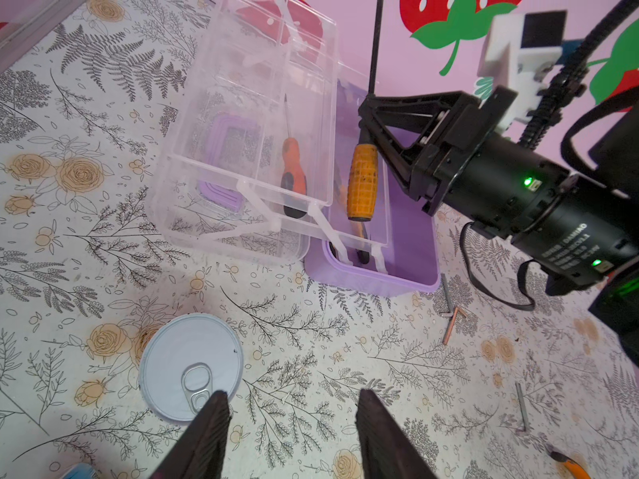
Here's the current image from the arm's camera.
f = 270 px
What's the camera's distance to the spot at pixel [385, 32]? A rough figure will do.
473 mm
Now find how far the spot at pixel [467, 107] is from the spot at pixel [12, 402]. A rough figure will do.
391 mm
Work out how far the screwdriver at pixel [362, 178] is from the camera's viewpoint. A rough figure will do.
257 mm
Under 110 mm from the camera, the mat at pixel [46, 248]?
no
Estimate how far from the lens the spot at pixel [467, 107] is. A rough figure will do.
198 mm
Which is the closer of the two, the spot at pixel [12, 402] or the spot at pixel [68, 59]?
the spot at pixel [12, 402]
